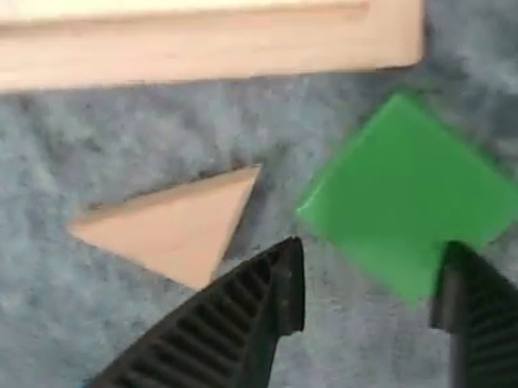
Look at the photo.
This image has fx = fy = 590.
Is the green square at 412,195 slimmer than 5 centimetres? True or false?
True.

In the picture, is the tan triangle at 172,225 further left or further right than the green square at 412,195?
Left.

